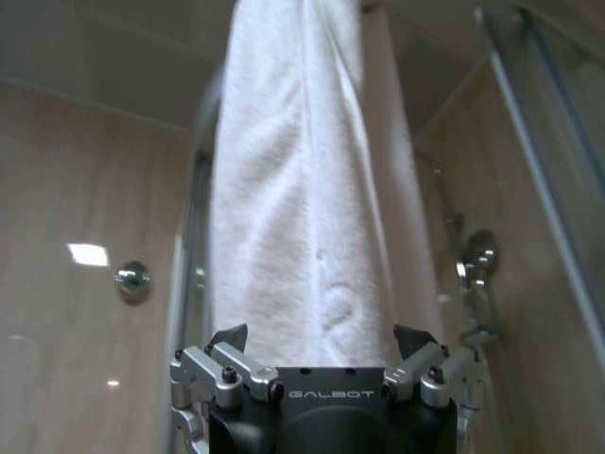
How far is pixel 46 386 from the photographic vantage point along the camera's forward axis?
74.0 centimetres

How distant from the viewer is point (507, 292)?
0.82 metres

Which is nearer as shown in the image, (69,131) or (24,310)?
(24,310)

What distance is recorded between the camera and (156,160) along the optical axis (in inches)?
39.94

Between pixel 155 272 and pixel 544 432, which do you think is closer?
pixel 544 432

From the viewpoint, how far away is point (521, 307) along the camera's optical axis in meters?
0.79

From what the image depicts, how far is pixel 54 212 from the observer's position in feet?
2.80

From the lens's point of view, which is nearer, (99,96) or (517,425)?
(517,425)

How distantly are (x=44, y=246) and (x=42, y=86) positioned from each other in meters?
0.39

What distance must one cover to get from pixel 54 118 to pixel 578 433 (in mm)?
1506

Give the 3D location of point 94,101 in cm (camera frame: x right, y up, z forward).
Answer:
(-68.6, 31.1, 97.9)

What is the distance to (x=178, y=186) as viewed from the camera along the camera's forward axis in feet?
3.32

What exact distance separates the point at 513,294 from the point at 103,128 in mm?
1267

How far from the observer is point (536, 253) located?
0.77 metres

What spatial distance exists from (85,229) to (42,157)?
8.20 inches

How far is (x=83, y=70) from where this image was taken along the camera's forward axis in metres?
0.91

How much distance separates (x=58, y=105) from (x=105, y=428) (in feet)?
2.42

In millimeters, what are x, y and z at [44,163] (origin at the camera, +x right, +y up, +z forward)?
(-762, 147, 883)

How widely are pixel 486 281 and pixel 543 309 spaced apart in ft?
0.46

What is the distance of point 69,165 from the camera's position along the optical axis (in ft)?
2.98

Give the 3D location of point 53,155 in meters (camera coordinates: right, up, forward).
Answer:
(-0.750, 0.167, 0.899)
